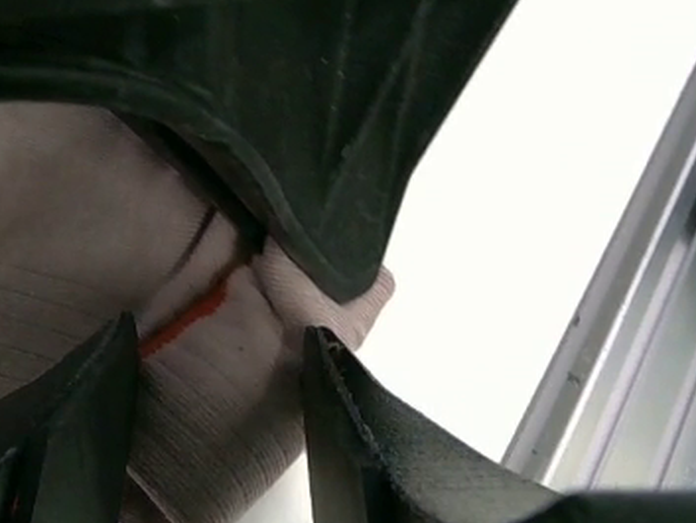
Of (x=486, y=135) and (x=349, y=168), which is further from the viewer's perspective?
(x=486, y=135)

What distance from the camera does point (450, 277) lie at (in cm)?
22.9

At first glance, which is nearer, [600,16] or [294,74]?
[294,74]

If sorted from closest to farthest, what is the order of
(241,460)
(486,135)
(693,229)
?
(241,460) → (486,135) → (693,229)

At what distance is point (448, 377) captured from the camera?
0.223 m

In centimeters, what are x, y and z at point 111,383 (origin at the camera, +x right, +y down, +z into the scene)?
(-3.7, 1.9, 11.7)

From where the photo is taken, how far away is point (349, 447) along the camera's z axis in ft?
0.292

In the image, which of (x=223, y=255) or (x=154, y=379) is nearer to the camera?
(x=154, y=379)

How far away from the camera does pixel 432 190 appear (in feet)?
0.756

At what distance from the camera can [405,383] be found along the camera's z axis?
0.698 ft

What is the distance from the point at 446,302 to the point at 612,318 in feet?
0.248

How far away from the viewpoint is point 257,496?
0.525 ft

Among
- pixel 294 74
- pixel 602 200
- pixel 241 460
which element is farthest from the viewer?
pixel 602 200

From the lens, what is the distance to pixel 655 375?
27.9cm

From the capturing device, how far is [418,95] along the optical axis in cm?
14.4

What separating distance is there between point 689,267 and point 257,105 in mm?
239

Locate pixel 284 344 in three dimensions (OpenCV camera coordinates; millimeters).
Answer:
(-14, 18, 167)

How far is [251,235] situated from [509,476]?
10.3cm

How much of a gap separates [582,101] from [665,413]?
4.38 inches

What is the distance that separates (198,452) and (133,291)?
4.0cm

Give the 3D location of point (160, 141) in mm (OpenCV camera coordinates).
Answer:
(-37, -23, 147)

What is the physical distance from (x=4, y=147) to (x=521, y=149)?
16.5cm

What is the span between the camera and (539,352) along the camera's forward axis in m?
0.248
